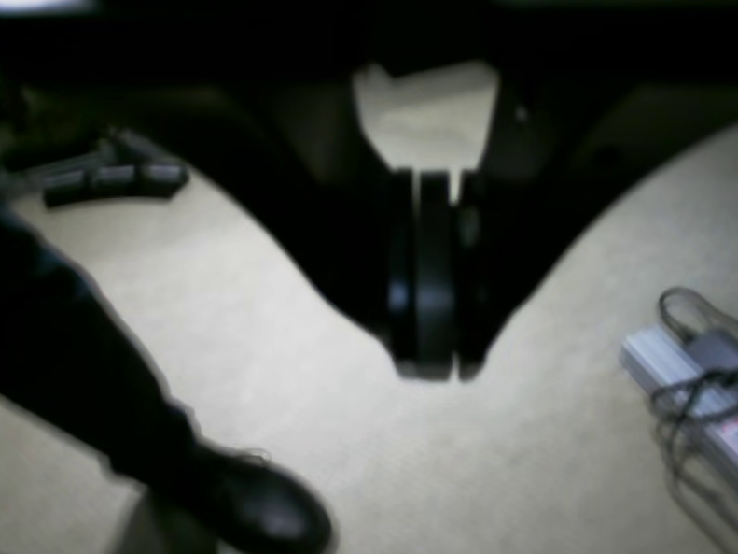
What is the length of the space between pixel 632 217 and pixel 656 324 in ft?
1.03

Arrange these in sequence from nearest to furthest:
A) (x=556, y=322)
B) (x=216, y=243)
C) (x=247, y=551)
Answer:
(x=247, y=551) < (x=556, y=322) < (x=216, y=243)

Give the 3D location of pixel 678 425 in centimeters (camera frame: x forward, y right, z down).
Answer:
(66.8, 43.9, 21.1)

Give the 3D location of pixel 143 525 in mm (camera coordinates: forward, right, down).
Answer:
(686, -292, 325)

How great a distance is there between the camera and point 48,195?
4.384 feet

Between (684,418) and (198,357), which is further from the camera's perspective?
(198,357)

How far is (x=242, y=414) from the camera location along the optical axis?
830mm

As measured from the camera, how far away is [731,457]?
0.59m

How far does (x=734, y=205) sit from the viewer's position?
1.02m

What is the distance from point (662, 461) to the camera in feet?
2.15

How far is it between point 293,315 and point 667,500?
685mm

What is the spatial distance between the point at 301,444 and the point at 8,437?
0.46 metres

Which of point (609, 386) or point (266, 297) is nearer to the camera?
point (609, 386)

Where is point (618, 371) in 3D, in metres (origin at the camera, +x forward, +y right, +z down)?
(0.765, 0.401, 0.152)

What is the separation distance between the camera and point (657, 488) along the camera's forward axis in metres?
0.63

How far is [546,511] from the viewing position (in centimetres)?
63.4

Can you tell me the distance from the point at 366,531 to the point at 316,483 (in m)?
0.10

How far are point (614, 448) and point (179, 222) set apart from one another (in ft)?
3.53

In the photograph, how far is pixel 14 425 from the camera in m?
0.85

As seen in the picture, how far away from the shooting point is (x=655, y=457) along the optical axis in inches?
25.90

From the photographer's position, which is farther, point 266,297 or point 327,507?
point 266,297

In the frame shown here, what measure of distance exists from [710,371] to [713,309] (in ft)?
0.64

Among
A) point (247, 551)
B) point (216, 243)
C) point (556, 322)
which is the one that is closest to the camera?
point (247, 551)
